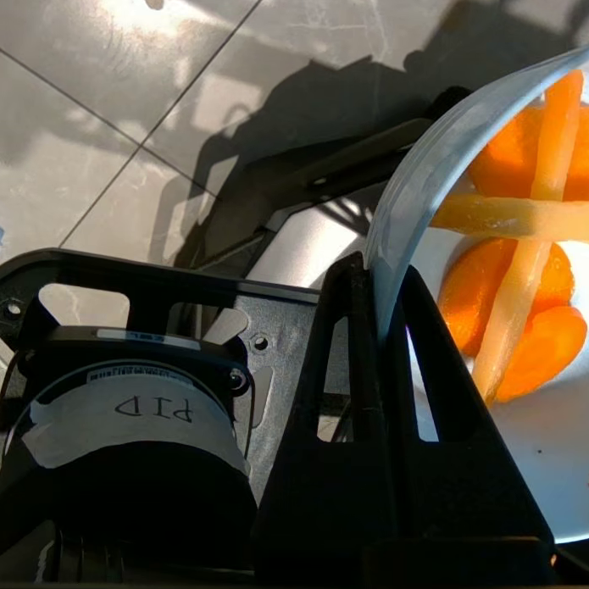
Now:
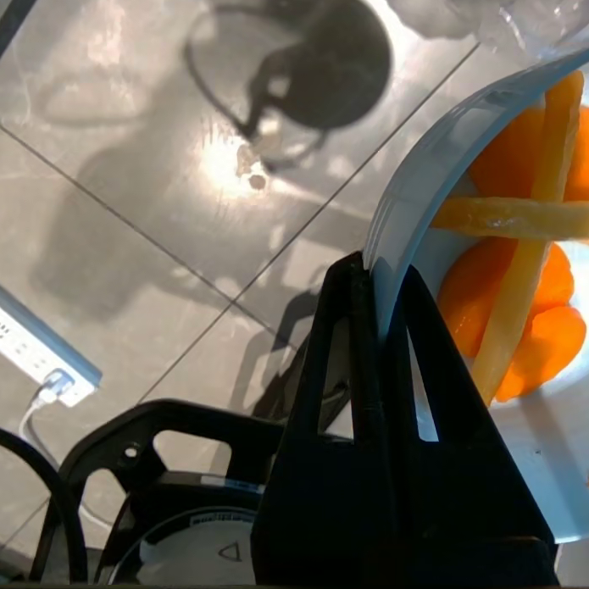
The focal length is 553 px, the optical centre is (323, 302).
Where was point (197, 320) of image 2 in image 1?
[102, 168]
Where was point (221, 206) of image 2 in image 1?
[114, 31]
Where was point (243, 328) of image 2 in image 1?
[155, 174]
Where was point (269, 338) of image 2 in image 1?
[184, 185]
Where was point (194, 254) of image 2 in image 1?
[89, 91]
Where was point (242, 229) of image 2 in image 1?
[142, 60]
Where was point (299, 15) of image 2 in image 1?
out of view
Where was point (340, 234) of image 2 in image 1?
[255, 68]
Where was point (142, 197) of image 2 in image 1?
[16, 19]
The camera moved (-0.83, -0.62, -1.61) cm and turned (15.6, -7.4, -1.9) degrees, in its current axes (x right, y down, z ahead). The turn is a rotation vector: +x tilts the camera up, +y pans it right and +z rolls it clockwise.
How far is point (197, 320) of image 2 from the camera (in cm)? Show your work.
Match in image 1: (102, 168)
Lens distortion: small
Without the rotation = (102, 168) rotated by (-15.6, 7.4, 1.9) degrees = (188, 318)
Shift in x = 188 - 197 = -9 px, too small to triangulate
Depth by eye ≈ 72.9 cm
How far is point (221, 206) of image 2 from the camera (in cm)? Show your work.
Match in image 1: (114, 31)
Lens distortion: small
Without the rotation = (114, 31) rotated by (-15.6, 7.4, 1.9) degrees = (212, 201)
Shift in x = 212 - 221 = -9 px, too small to triangulate
Depth by eye ≈ 66.5 cm
